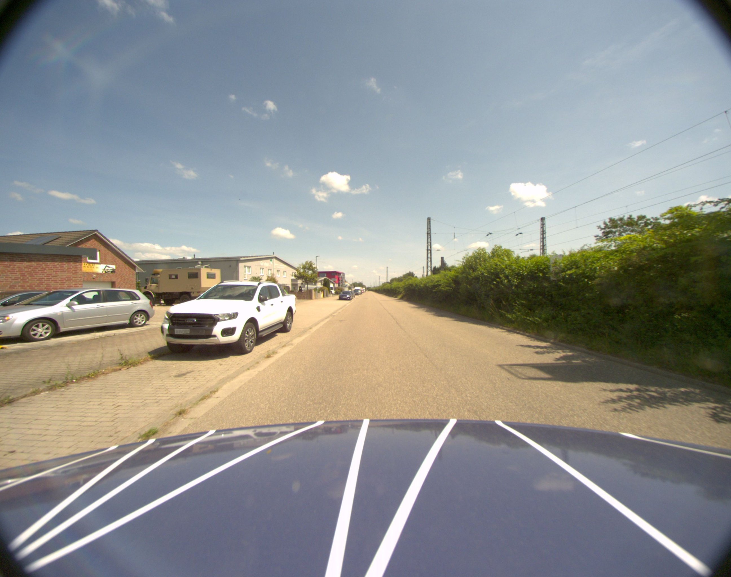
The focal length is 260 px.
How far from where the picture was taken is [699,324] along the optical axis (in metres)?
4.34

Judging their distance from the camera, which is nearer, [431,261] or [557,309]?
[557,309]

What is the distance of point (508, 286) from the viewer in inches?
381

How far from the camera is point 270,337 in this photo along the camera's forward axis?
304 inches

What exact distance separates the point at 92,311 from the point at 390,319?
11.5 m

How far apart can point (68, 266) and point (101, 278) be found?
1380 centimetres

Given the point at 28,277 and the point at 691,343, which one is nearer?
the point at 691,343

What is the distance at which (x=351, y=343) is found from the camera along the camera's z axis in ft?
26.2

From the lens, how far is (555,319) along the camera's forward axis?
7567mm

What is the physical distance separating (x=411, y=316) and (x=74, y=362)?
42.6 feet

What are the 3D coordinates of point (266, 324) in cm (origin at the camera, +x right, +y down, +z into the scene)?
(-286, 93, 728)

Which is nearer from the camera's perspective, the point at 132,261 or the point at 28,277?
the point at 28,277

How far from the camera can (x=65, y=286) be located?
11.3m

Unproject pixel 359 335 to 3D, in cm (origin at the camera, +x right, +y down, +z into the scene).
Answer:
(-28, 161, 926)

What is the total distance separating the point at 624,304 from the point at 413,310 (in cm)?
1369

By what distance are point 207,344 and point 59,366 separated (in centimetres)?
306

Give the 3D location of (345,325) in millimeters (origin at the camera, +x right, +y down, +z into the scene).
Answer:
(-1025, 1611, 12016)

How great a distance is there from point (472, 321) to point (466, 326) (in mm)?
1138

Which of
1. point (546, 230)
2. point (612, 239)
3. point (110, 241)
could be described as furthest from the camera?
point (612, 239)

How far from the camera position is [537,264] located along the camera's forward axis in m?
9.06

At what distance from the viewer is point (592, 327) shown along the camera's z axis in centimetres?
641

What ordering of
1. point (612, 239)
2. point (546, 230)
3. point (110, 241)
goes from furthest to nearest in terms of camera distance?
point (612, 239), point (546, 230), point (110, 241)

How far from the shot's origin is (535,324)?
7867 mm
